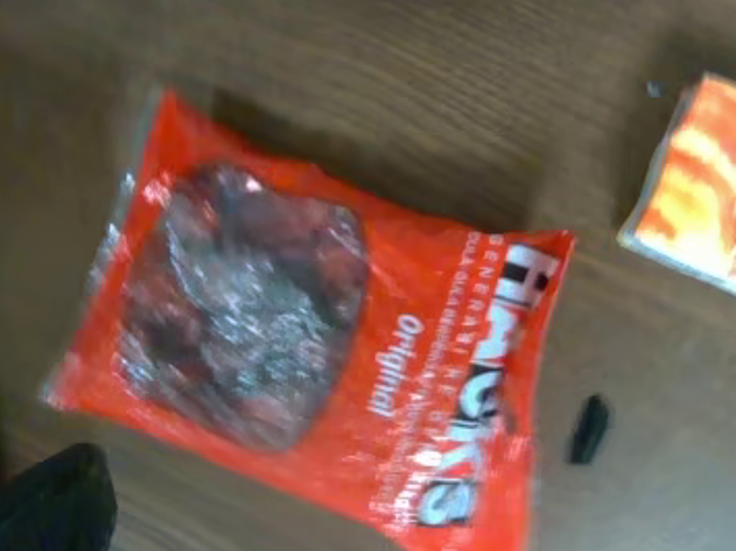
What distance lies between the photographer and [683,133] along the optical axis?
17.7cm

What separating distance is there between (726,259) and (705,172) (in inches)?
0.97

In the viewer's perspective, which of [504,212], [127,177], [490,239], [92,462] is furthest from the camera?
[127,177]

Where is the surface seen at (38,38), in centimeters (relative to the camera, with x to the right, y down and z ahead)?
(-12.3, -8.9, 25.9)

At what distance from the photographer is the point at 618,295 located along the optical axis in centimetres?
21.0

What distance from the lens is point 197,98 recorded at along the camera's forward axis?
0.244 m

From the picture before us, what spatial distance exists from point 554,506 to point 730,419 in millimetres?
63

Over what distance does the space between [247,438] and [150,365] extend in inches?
1.53

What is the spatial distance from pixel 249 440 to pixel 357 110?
113 mm

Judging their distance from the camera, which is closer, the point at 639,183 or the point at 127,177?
the point at 639,183

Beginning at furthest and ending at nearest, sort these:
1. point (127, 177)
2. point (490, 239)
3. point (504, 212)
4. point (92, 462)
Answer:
point (127, 177) > point (504, 212) > point (490, 239) > point (92, 462)

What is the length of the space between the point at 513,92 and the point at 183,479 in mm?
178

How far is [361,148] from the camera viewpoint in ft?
0.754

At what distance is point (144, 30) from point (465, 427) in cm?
18.1

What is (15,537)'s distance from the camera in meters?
0.080

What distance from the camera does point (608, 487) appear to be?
214mm

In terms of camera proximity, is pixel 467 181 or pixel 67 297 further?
pixel 67 297

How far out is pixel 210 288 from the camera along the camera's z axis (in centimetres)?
21.2

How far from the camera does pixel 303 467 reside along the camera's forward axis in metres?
0.210

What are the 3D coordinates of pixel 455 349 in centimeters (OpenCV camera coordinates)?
(2.5, 2.1, 19.2)

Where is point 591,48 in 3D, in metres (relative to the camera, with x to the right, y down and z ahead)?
(0.073, -0.074, 0.209)

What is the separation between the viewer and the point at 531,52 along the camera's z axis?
0.214 metres
